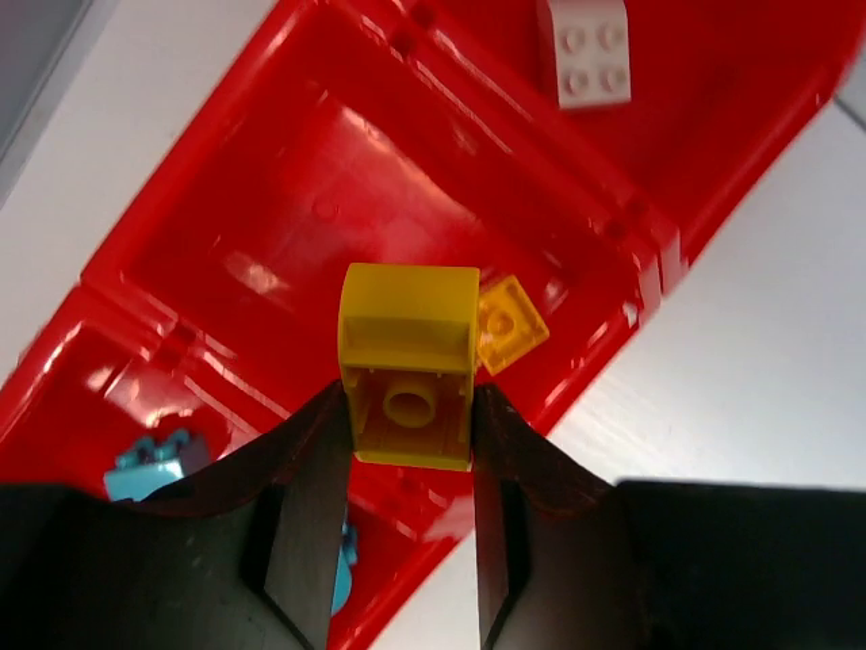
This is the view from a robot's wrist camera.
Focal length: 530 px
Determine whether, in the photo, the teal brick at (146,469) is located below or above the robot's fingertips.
below
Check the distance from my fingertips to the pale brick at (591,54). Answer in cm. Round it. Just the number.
16
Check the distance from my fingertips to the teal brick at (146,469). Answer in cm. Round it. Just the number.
14
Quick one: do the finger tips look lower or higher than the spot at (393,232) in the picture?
lower
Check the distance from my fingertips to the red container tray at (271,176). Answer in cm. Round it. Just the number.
13
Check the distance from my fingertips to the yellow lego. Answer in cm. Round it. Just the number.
3
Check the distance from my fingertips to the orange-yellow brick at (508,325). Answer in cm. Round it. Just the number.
9
